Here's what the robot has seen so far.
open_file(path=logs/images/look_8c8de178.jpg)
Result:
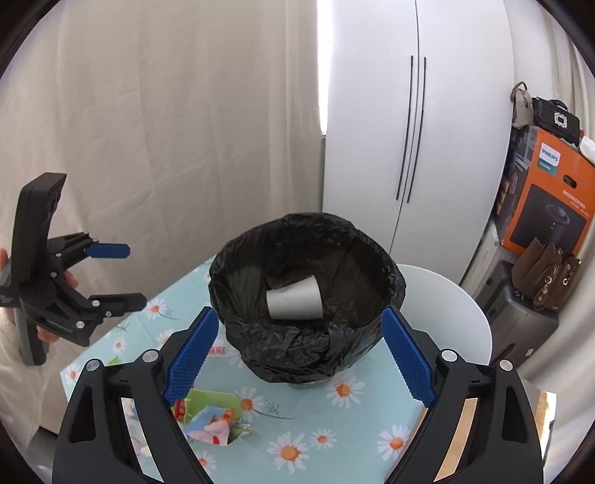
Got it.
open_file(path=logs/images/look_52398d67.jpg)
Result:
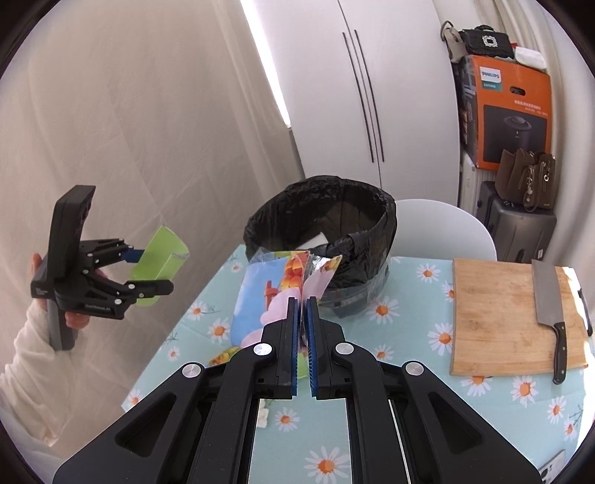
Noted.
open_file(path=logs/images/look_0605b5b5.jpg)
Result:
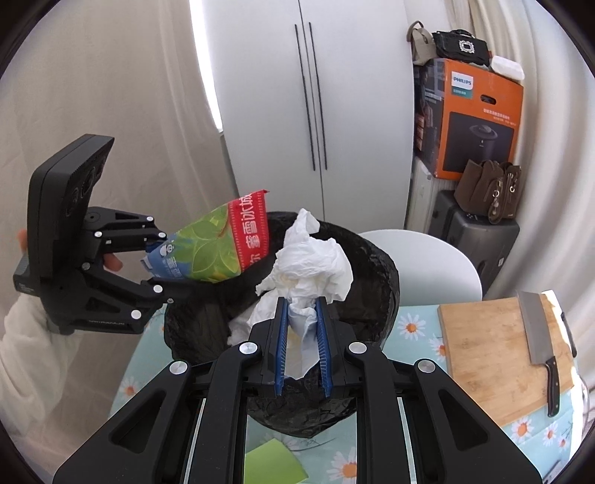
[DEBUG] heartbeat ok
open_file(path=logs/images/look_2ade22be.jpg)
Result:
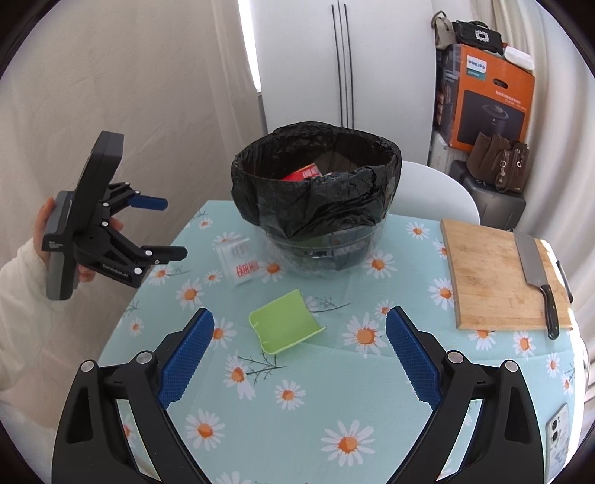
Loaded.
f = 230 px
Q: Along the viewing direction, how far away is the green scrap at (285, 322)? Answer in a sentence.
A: It's about 0.307 m away.
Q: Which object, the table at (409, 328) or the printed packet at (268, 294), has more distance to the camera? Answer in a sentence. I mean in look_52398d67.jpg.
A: My answer is the table.
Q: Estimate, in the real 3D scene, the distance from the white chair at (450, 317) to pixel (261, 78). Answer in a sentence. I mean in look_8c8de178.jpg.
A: That's roughly 0.973 m.
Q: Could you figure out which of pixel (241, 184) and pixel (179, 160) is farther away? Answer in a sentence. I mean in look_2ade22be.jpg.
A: Pixel (179, 160) sits farther back.
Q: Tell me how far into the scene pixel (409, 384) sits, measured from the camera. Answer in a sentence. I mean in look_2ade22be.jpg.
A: It's about 0.234 m away.
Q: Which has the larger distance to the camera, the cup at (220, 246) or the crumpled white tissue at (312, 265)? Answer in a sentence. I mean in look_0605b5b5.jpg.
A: The cup, it's more distant.
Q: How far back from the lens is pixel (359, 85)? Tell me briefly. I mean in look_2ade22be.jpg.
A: About 0.963 m.
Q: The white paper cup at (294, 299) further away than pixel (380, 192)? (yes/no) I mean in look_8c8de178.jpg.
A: no
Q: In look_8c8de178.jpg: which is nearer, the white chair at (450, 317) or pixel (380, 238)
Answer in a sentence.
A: It looks like the white chair at (450, 317) is nearer.
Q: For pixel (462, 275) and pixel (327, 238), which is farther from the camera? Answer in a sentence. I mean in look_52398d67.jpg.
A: Pixel (327, 238) is the more distant one.
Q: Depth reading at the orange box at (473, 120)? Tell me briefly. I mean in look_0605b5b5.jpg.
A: About 0.590 m from the camera.
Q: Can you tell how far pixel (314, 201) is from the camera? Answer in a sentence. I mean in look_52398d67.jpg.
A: That's 0.483 m.
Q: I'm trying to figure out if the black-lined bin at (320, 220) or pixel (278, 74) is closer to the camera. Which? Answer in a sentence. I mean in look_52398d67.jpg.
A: The black-lined bin at (320, 220) is in front.
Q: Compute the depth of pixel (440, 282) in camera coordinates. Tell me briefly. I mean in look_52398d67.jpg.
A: About 0.392 m.
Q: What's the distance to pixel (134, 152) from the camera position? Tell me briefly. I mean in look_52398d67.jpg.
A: 0.532 m or so.
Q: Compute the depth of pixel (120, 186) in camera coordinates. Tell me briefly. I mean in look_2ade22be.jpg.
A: Looks like 0.228 m.
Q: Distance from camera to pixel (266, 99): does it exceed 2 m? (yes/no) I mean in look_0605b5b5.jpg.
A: no
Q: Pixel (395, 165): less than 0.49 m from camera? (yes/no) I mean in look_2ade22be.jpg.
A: yes
